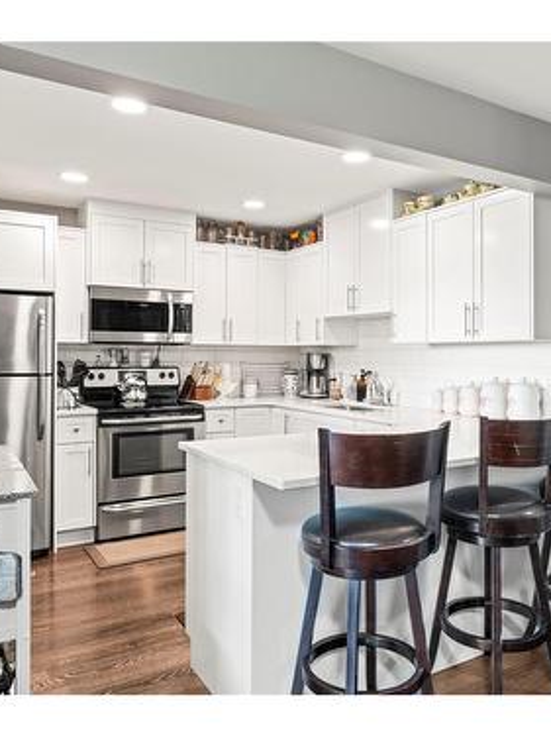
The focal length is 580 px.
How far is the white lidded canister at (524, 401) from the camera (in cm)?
320.3
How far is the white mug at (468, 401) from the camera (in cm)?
363.1
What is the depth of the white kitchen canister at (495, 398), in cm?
336.7
